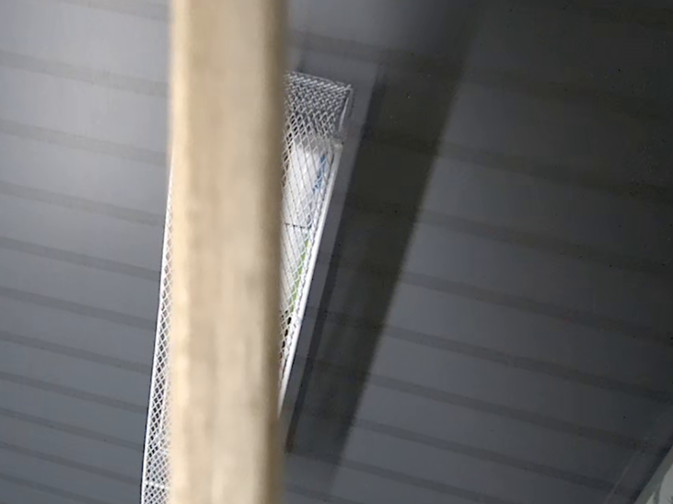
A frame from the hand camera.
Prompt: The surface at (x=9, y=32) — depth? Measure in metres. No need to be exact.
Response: about 0.47 metres

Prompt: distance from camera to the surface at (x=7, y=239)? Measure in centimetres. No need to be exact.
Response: about 55 centimetres

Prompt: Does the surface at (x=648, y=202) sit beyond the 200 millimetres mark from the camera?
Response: yes

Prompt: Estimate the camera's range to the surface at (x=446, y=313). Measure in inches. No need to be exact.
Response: about 22 inches

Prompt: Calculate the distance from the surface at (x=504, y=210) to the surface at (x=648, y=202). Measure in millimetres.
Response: about 103 millimetres

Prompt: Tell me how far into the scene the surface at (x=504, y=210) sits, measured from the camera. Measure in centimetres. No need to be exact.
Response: about 53 centimetres

